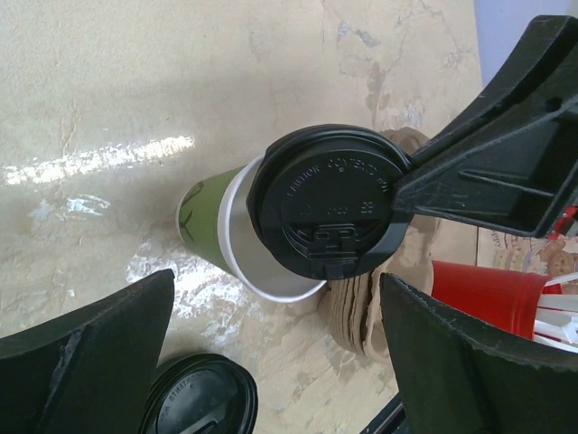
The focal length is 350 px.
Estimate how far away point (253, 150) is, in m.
0.312
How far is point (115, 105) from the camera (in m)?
0.240
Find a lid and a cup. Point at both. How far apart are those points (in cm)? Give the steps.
Lid: pixel (320, 199), depth ≈ 16.7 cm
Cup: pixel (213, 221), depth ≈ 19.1 cm
Offset across the image ≈ 5.7 cm
Depth offset = 19.1 - 16.7 = 2.4 cm
Total distance = sqrt(offset across the image^2 + depth offset^2) = sqrt(5.7^2 + 2.4^2) = 6.2 cm
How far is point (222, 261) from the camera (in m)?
0.192
